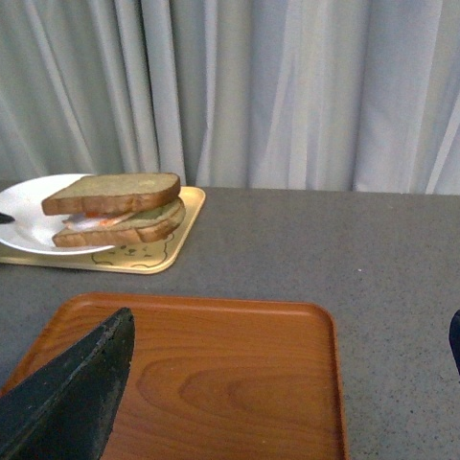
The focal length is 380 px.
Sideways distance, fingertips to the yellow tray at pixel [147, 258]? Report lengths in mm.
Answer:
left by 163
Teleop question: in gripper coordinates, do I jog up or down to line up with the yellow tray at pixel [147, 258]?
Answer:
down
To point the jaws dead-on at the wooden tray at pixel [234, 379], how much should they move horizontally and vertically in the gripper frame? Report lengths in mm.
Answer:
left by 34 / down by 227
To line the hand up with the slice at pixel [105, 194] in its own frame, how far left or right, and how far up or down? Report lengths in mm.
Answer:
left by 193 / down by 115
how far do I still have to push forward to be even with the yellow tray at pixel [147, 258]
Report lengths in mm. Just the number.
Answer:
353
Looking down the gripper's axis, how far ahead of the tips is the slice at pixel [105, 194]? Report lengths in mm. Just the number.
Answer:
339
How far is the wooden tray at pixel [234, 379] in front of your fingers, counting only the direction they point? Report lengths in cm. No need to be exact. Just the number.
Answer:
17
